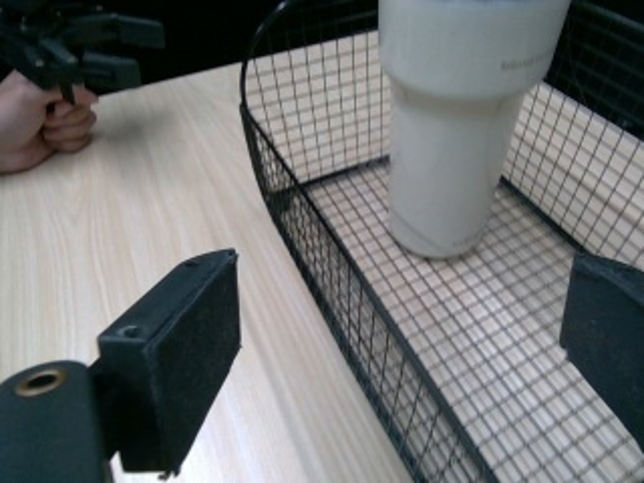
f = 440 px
### depth from camera for the point at (117,397)
Answer in a sentence.
The distance between the lens and the point at (117,397) is 6.6cm.

### depth from camera for the point at (385,439)
Answer in a sentence.
The distance between the lens and the point at (385,439) is 25.2cm.

### depth from camera for the point at (542,383)
Answer in a sentence.
The distance between the lens and the point at (542,383) is 26.5cm.

### depth from camera for the point at (236,224)
Answer in a sentence.
The distance between the lens and the point at (236,224) is 38.2cm.

### depth from camera for the point at (522,97)
Answer in a sentence.
The distance between the lens and the point at (522,97) is 23.8cm.

